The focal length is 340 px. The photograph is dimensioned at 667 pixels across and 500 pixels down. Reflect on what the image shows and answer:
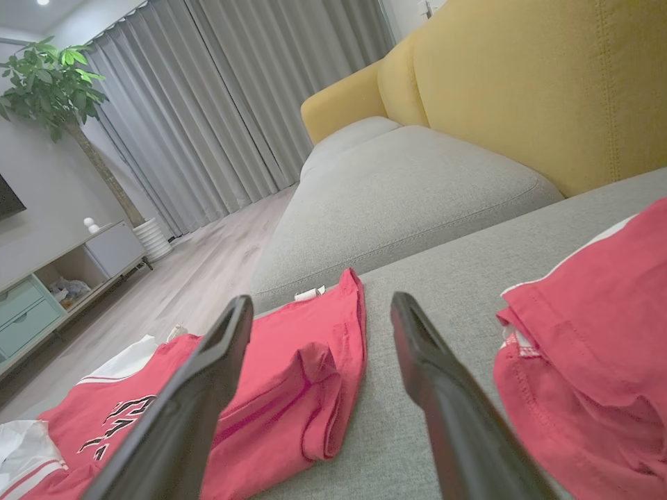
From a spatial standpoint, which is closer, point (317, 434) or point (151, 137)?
point (317, 434)

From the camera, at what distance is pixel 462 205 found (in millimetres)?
542

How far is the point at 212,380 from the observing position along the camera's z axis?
0.246 ft

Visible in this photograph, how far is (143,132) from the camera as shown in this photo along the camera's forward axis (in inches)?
138.18

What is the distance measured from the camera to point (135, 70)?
10.853ft

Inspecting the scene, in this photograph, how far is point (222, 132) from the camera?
3.512m

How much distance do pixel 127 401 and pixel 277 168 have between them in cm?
348.2

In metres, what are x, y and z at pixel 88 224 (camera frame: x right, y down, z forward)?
(-1.982, -0.209, 2.682)

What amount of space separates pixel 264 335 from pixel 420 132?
99.5cm

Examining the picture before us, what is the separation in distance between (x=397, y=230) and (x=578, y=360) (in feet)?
1.345

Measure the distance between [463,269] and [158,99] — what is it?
389.3 cm

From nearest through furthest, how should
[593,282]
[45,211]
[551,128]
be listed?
[593,282] → [551,128] → [45,211]

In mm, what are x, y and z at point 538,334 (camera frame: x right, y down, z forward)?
(106, 44, 177)

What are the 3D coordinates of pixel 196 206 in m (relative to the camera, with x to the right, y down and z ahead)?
(-1.525, -0.481, 3.785)

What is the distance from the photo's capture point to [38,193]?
8.258 ft

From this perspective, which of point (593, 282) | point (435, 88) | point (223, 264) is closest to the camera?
point (593, 282)

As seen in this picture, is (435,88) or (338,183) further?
(435,88)

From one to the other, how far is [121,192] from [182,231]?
34.93 inches

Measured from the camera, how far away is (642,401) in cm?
13.0

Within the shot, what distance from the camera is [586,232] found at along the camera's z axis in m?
0.299

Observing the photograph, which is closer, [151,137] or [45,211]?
[45,211]

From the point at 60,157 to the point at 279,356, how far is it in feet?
11.589

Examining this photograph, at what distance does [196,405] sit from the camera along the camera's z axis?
68 mm
